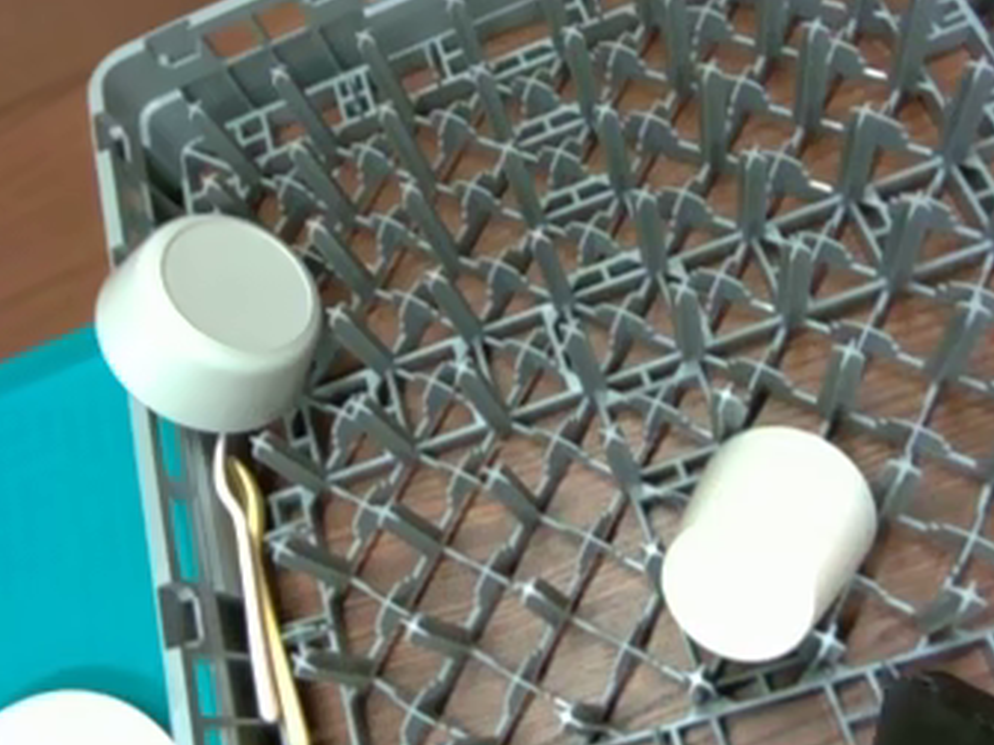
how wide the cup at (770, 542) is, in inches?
Probably around 2.7 in.
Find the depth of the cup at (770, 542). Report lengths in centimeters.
Somewhere near 35.0 cm.
